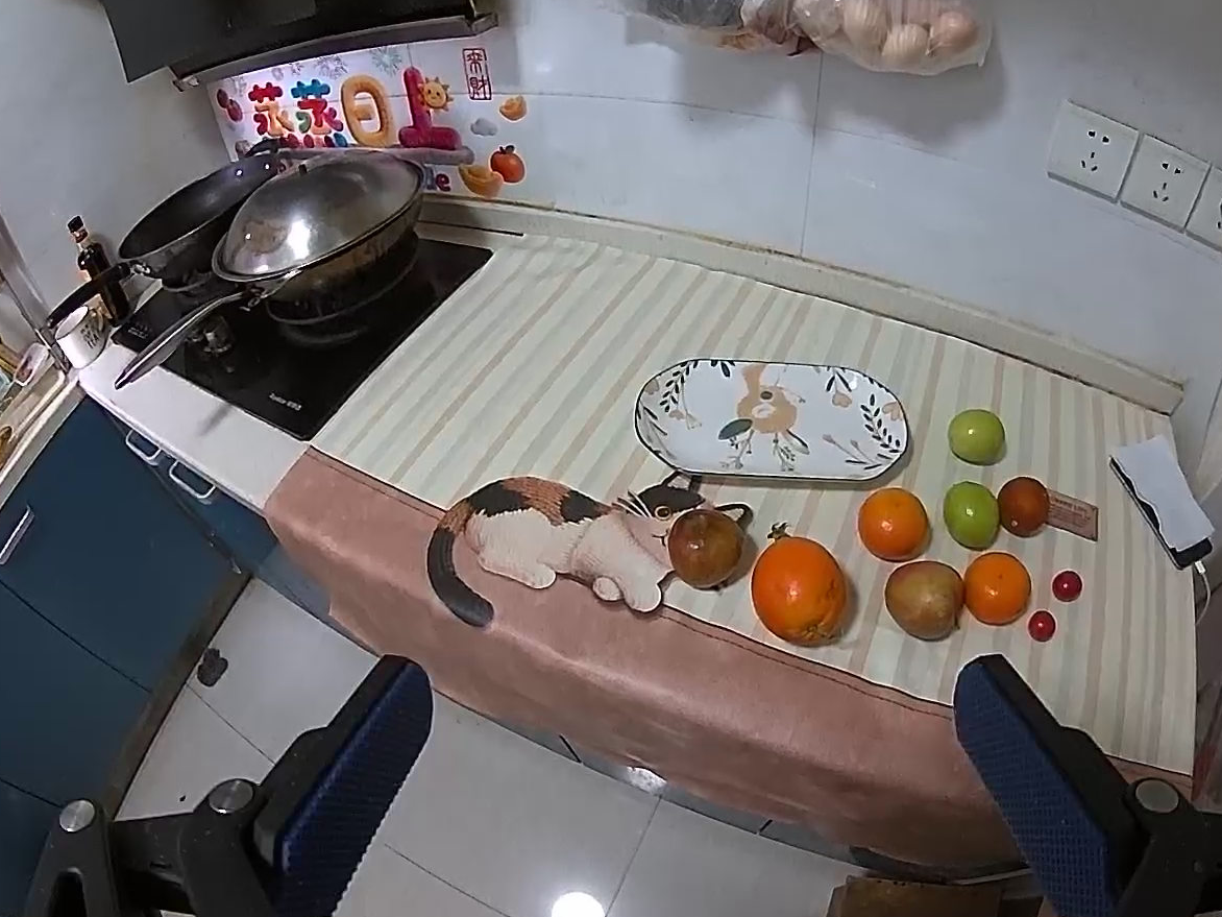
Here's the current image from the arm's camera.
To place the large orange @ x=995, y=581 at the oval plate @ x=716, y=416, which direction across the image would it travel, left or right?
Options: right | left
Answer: left
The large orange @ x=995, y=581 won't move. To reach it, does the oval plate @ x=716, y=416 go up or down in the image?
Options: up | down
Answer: down
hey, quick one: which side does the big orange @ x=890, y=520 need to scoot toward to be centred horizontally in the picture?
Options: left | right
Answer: left
